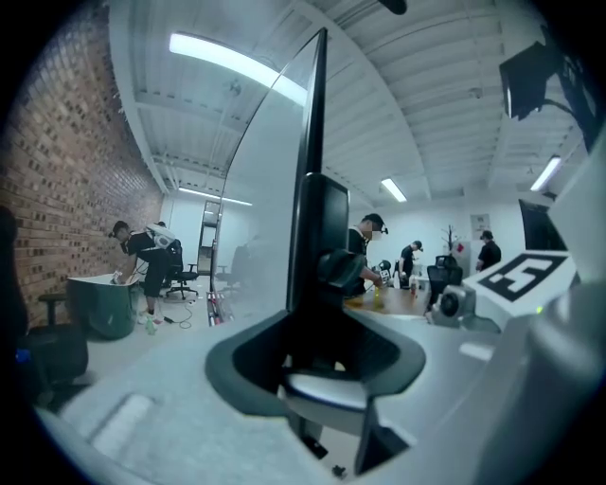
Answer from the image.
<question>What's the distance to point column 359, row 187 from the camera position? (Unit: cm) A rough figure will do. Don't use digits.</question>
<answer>Three hundred ten centimetres</answer>
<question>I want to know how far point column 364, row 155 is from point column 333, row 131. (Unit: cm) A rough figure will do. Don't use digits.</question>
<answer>Seventy-one centimetres</answer>
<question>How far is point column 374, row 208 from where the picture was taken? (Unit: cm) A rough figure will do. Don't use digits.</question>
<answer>Three hundred sixty-nine centimetres</answer>
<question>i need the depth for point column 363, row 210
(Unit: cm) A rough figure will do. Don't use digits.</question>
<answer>Three hundred eighty-one centimetres</answer>
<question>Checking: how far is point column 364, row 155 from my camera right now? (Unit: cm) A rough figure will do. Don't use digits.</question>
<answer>Two hundred two centimetres</answer>
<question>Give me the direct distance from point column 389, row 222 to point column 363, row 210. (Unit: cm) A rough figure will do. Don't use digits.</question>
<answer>Eighty-one centimetres</answer>
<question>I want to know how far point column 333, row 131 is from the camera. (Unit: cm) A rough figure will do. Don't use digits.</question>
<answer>One hundred sixty-two centimetres</answer>
